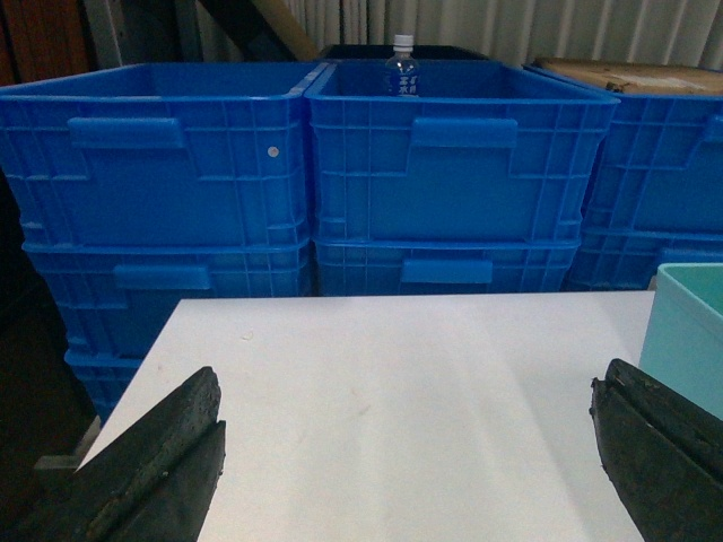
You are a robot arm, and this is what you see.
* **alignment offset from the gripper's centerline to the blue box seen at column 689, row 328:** right by 22 cm; down by 13 cm
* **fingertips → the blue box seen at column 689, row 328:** 32 cm
